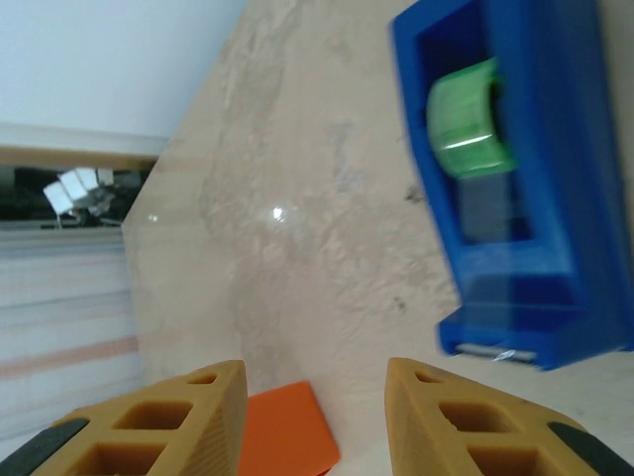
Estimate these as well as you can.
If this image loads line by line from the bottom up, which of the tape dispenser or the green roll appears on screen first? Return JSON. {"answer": "the tape dispenser"}
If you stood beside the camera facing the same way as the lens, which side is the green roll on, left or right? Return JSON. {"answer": "right"}
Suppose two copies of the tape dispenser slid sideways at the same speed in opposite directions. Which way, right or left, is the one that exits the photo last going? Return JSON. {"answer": "left"}
